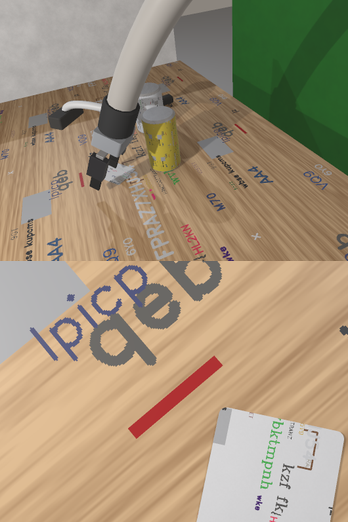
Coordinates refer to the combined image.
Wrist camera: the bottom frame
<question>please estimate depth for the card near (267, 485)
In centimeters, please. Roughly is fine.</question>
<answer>13 cm</answer>
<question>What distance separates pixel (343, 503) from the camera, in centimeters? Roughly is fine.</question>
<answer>13 cm</answer>
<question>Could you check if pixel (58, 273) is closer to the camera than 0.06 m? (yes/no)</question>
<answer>no</answer>
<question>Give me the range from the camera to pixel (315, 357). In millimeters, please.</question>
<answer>139 mm</answer>
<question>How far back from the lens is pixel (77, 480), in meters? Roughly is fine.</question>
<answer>0.14 m</answer>
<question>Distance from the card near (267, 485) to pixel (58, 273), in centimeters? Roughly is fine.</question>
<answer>13 cm</answer>
